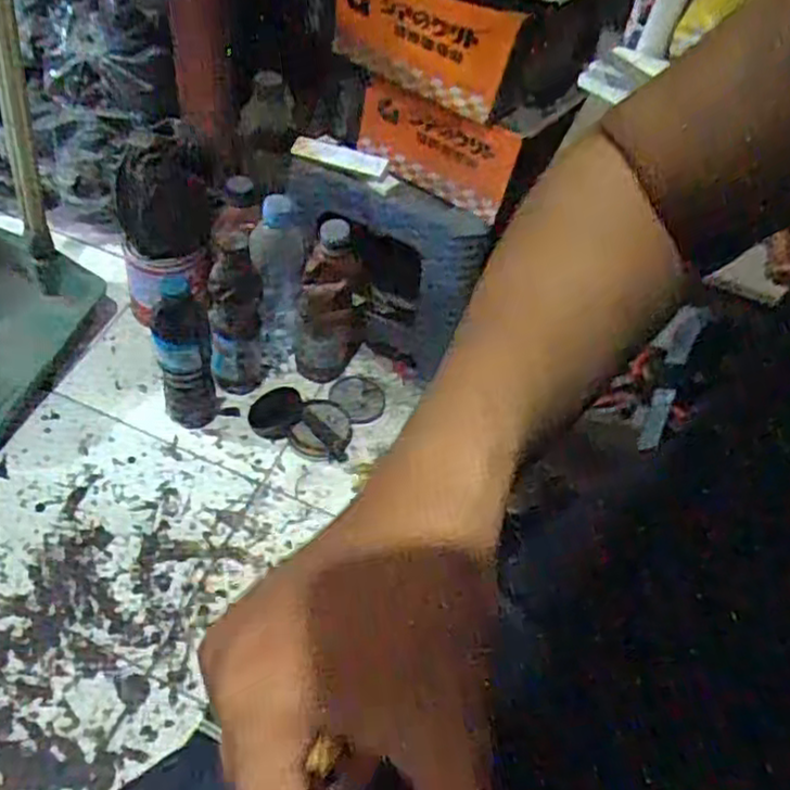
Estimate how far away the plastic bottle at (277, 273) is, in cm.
95.7
